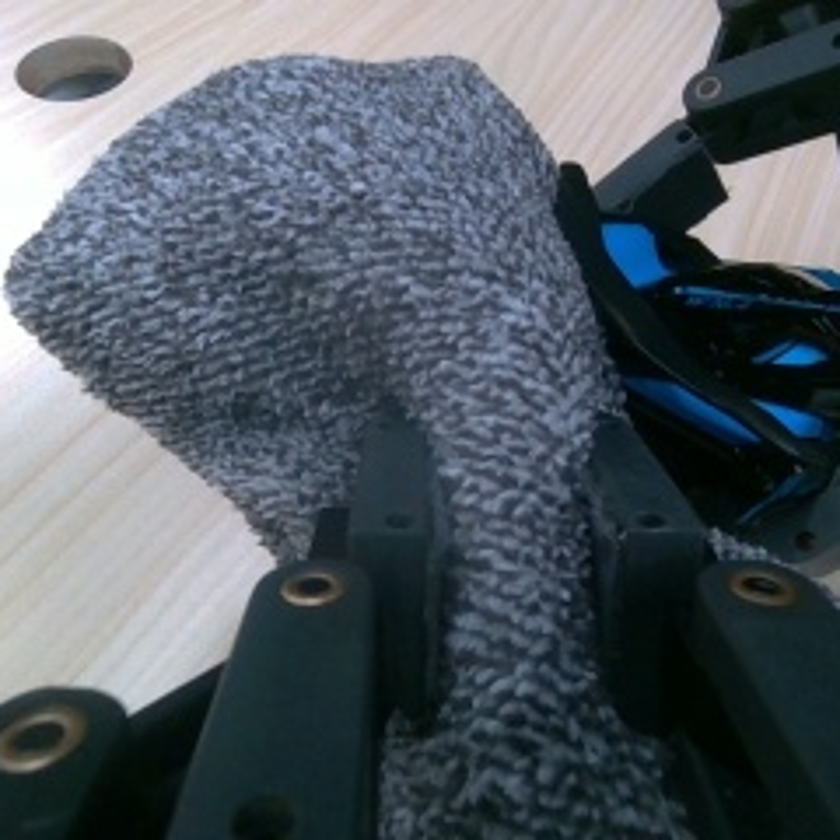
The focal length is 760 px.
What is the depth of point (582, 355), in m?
0.094
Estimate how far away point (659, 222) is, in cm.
15.8
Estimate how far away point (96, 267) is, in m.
0.097
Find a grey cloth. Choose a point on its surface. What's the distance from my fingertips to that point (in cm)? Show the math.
Where the fingertips would meet: pixel (485, 470), depth: about 11.4 cm
Grey cloth: pixel (379, 295), depth: about 9.1 cm
Forward = object depth - fingertip depth = 9.1 - 11.4 = -2.3 cm
Right of the fingertips: about -1.4 cm
Down from the fingertips: about -2.2 cm
Straight-line distance = sqrt(forward^2 + right^2 + down^2) = sqrt((-2.3)^2 + (-1.4)^2 + (-2.2)^2) = 3.5 cm
